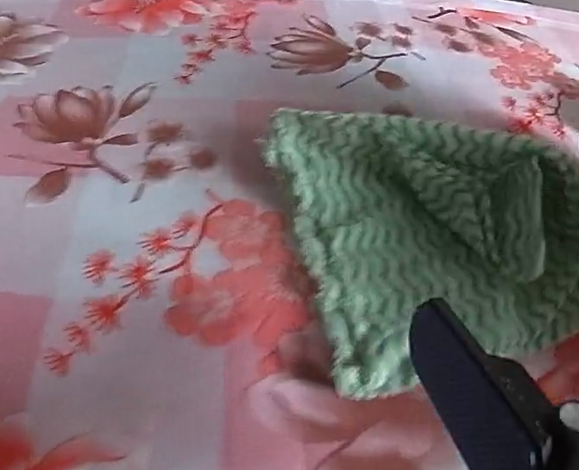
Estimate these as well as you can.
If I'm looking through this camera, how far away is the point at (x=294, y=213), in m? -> 0.194 m.
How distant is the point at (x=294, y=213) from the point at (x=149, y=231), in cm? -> 5.3 cm.
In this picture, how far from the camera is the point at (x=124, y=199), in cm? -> 19.3 cm.
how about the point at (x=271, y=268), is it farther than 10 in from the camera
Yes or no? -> No.
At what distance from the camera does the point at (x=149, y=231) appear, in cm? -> 18.5 cm.
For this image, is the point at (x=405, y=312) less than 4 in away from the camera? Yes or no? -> No.
